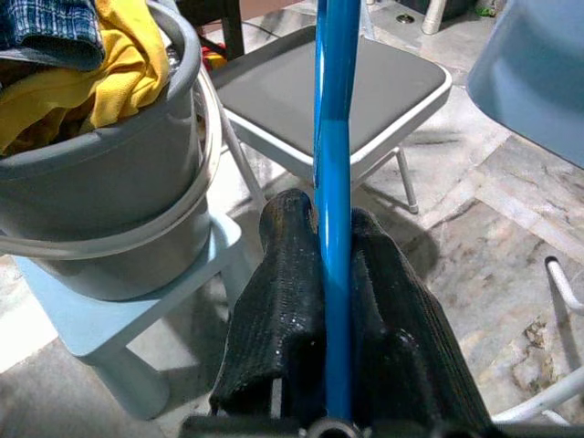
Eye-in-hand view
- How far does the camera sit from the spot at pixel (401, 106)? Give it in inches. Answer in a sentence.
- The camera is separated from the spot at pixel (401, 106) by 24.3in.
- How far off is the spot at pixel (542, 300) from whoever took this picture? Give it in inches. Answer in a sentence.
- The estimated depth of the spot at pixel (542, 300) from the camera is 32.9in.
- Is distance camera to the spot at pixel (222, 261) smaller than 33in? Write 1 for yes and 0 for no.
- 1
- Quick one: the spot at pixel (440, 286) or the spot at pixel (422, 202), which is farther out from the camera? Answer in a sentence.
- Checking the spot at pixel (422, 202) against the spot at pixel (440, 286), the farther from the camera turns out to be the spot at pixel (422, 202).
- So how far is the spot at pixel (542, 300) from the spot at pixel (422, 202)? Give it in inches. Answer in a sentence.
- The actual distance between the spot at pixel (542, 300) and the spot at pixel (422, 202) is close to 14.2in.
